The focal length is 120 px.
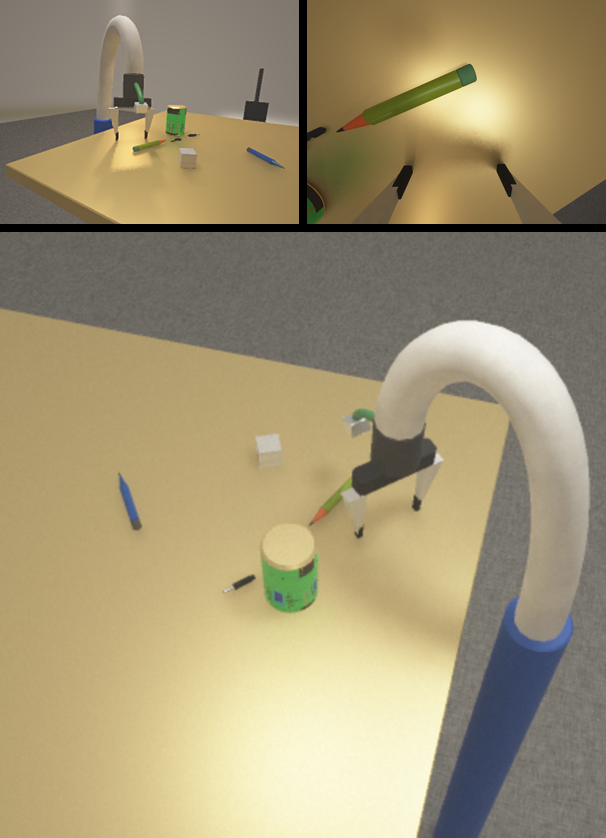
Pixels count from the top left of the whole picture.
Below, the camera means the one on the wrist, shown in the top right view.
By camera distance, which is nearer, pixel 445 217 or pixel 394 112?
pixel 394 112

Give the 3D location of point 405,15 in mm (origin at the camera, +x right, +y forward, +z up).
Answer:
(-41, 94, 76)

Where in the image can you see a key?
[313, 134]

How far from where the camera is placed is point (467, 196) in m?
0.137

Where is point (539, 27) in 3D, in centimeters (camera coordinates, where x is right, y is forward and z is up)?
(6.9, 9.9, 7.0)

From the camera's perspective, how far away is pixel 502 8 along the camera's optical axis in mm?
95

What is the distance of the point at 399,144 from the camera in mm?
119

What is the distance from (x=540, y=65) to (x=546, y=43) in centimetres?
1.9

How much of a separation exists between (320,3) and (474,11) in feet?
0.389

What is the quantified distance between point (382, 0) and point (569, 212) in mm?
2219

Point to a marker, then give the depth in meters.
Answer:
(413, 97), 0.094 meters

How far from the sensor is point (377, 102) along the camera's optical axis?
10.9 centimetres

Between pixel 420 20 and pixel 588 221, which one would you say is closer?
pixel 420 20

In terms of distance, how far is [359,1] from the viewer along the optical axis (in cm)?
9.1

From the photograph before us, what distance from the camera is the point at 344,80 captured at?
104 millimetres

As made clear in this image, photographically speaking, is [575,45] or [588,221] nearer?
[575,45]

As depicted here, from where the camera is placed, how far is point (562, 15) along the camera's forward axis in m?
0.097

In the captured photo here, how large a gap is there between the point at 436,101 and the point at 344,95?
0.274 feet

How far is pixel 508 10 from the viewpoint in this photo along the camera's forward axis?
9.5 centimetres
